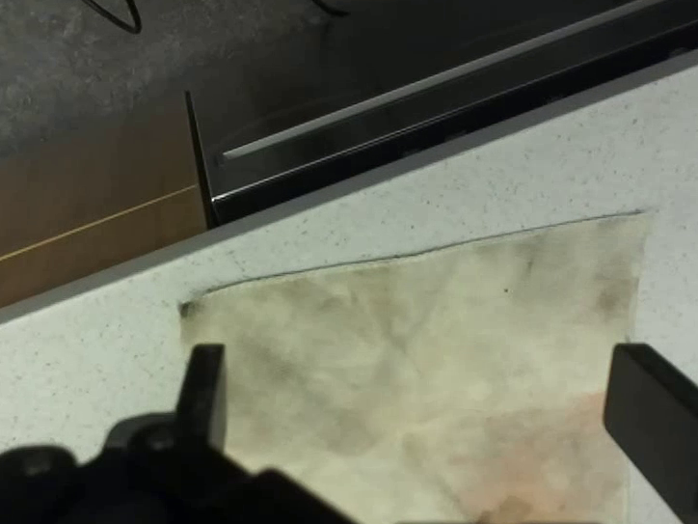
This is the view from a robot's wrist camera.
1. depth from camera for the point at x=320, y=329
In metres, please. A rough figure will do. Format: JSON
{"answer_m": 0.43}
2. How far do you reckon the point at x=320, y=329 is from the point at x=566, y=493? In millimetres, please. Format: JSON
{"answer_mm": 234}
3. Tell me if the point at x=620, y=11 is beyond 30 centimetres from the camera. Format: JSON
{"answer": true}
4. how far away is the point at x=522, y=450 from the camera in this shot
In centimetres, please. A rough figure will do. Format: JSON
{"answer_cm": 50}
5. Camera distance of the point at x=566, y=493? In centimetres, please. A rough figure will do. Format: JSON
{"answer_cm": 53}
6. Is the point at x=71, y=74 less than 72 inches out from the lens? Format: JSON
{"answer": true}
